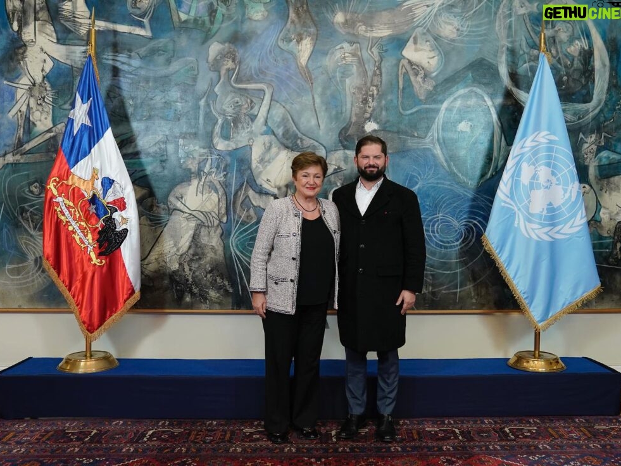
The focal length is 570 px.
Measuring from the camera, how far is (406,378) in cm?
383

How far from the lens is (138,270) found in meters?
4.10

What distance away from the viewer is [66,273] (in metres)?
3.98

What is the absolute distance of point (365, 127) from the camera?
4305mm

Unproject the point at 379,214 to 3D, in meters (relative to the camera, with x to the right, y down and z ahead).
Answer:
(0.41, -0.11, 3.43)

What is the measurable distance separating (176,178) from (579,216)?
9.60 feet

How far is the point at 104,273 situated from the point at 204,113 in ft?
4.50

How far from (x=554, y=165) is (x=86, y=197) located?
328cm

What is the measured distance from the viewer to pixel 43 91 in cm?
432

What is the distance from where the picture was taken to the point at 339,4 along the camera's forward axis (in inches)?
169

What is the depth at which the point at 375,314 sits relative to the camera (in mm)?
3383

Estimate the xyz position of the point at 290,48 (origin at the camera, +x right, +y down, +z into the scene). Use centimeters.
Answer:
(-15, -138, 429)

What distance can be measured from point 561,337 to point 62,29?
4.49 meters

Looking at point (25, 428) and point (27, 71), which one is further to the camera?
point (27, 71)

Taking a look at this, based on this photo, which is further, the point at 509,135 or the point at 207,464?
the point at 509,135

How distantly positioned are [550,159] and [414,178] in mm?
963

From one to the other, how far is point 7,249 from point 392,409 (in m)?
3.09

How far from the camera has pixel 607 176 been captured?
4.38 meters

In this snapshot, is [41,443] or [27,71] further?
[27,71]

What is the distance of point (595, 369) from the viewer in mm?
4005

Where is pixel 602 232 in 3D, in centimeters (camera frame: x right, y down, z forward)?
(226, -1, 442)
